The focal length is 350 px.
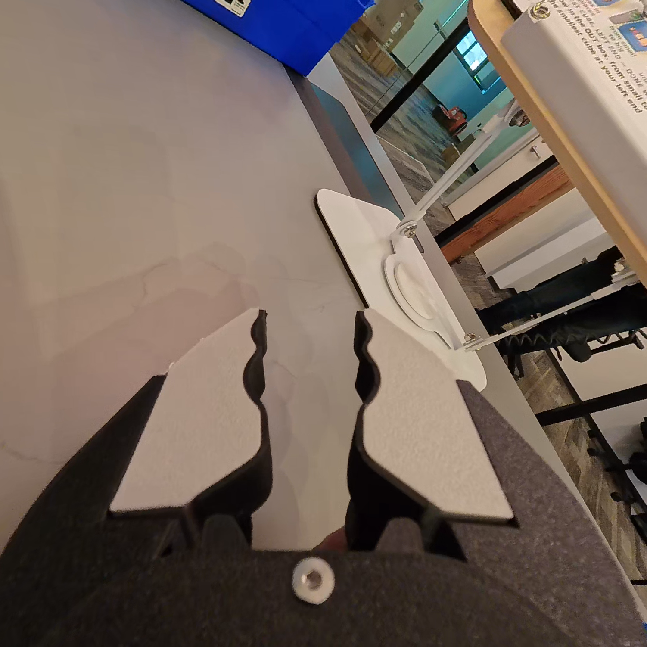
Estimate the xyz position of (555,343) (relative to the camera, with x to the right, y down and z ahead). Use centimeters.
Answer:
(134.4, 12.7, 207.1)

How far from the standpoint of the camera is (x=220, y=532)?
55 millimetres

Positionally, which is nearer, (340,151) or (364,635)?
(364,635)

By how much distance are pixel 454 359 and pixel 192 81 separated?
1.055 feet

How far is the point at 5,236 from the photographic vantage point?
12.6 centimetres

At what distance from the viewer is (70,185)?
155 mm

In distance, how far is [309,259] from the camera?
0.261 meters

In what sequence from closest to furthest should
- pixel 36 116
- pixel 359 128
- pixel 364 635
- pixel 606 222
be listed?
1. pixel 364 635
2. pixel 36 116
3. pixel 606 222
4. pixel 359 128

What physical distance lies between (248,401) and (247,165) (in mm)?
232

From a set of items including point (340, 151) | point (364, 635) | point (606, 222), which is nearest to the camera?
point (364, 635)

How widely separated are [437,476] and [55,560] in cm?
6.7

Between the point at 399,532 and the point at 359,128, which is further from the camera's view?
the point at 359,128

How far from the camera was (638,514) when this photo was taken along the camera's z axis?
3155mm

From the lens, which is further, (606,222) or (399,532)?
(606,222)

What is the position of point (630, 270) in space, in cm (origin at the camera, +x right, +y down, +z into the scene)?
(18.8, -3.2, 22.3)

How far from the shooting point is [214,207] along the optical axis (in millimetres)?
215

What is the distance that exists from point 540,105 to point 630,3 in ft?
0.336

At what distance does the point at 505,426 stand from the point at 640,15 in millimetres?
331

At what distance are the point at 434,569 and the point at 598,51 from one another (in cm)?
32.2

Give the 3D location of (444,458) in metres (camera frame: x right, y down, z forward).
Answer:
(0.025, 0.028, 0.071)

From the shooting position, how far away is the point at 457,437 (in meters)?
0.076

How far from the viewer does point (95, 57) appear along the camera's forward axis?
0.207m

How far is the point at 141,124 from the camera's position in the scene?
20.6cm
